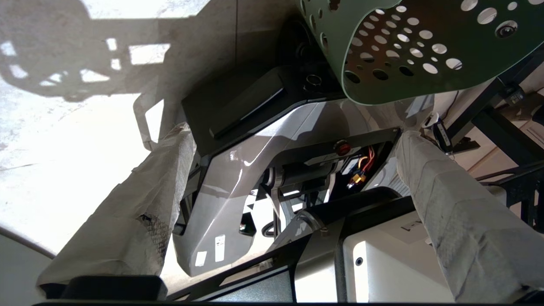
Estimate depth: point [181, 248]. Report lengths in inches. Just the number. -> 24.6
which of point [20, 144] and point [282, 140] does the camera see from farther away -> point [20, 144]
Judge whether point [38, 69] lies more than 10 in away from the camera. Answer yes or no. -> Yes.
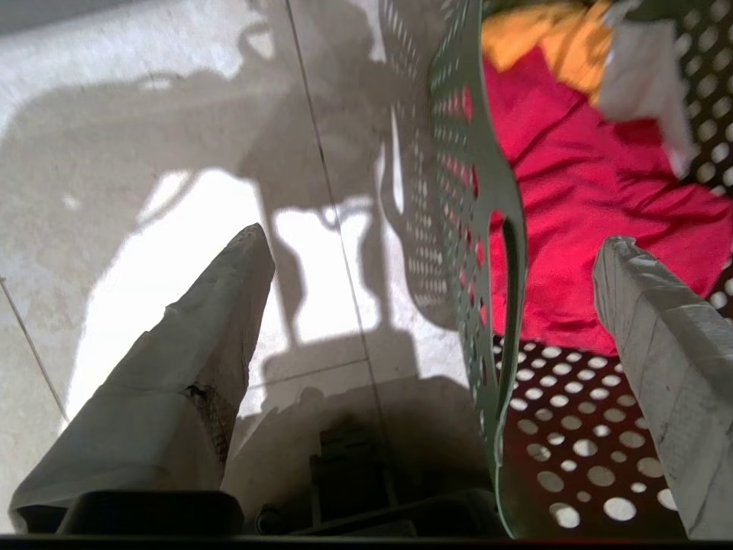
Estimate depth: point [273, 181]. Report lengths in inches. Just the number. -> 21.9
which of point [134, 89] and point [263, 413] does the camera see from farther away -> point [263, 413]
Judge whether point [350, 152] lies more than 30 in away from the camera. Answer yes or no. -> No.
